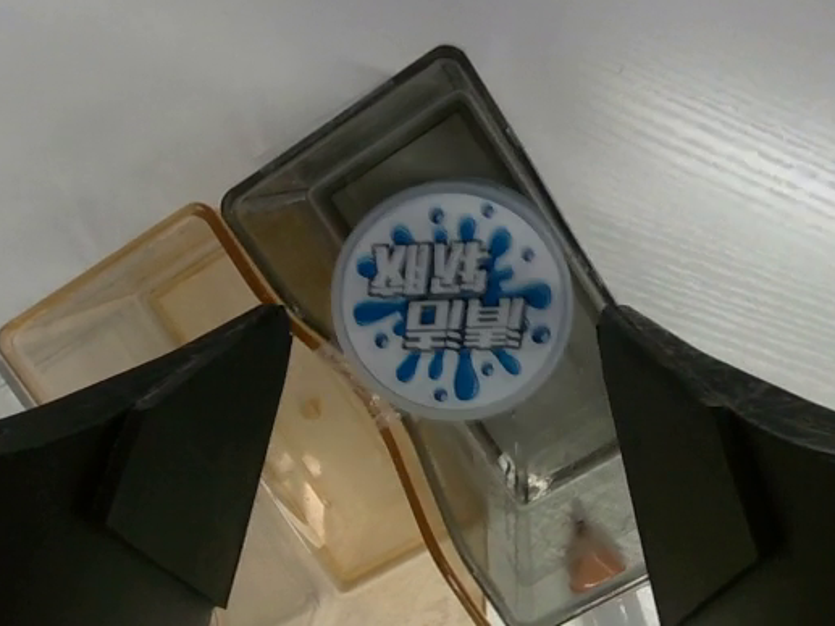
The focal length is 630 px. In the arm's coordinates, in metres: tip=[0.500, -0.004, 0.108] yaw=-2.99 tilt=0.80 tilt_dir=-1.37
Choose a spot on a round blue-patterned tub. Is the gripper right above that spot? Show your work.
Round blue-patterned tub: at (451, 300)
Spot straight below the gripper: (444, 306)
Error right in the image ≈ 0.002 m
Error up in the image ≈ 0.001 m
Image right, in the arm's axes = (cos(yaw), sin(yaw)) = (cos(-2.99), sin(-2.99)) = (-0.989, -0.151)
Image up, in the arm's axes = (-sin(yaw), cos(yaw)) = (0.151, -0.989)
Move = error right × image right + error up × image up = 0.002 × (-0.989, -0.151) + 0.001 × (0.151, -0.989) = (-0.002, -0.001) m
Target = tip + move = (0.500, -0.004) + (-0.002, -0.001) = (0.498, -0.005) m
Length of the move = √((-0.002)² + (-0.001)²) = 0.002 m
Lined up (within 0.02 m)? 0.002 < 0.02, so yes
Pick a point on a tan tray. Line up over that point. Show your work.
Tan tray: at (138, 321)
Spot straight below the gripper: (444, 306)
Error right in the image ≈ -0.121 m
Error up in the image ≈ -0.019 m
Image right, in the arm's axes = (cos(yaw), sin(yaw)) = (cos(-2.99), sin(-2.99)) = (-0.989, -0.151)
Image up, in the arm's axes = (-sin(yaw), cos(yaw)) = (0.151, -0.989)
Move = error right × image right + error up × image up = -0.121 × (-0.989, -0.151) + (-0.019) × (0.151, -0.989) = (0.117, 0.037) m
Target = tip + move = (0.500, -0.004) + (0.117, 0.037) = (0.617, 0.033) m
Length of the move = √(0.117² + 0.037²) = 0.123 m
Already lined up (within 0.02 m)? 0.123 ≥ 0.02, so no
